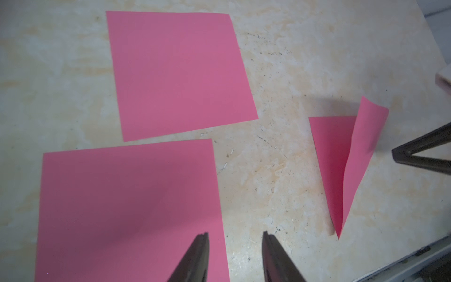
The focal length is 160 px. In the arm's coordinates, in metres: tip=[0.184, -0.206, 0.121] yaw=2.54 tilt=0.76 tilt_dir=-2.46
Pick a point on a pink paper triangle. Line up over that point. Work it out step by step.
Pink paper triangle: at (348, 156)
Going straight down, the gripper lands at: (206, 213)
Gap right in the picture ≈ 0.241 m
Gap up in the picture ≈ 0.080 m
Picture right, in the arm's axes = (cos(yaw), sin(yaw)) = (cos(2.54), sin(2.54)) = (-0.824, 0.566)
Picture up, in the arm's axes = (-sin(yaw), cos(yaw)) = (-0.566, -0.824)
Move = gap right × picture right + gap up × picture up = 0.241 × (-0.824, 0.566) + 0.080 × (-0.566, -0.824) = (-0.244, 0.070) m
New position = tip + move = (0.184, -0.206) + (-0.244, 0.070) = (-0.060, -0.136) m
Distance to move = √((-0.244)² + 0.070²) = 0.254 m
Lined up before the move (within 0.02 m)? 0.254 ≥ 0.02, so no
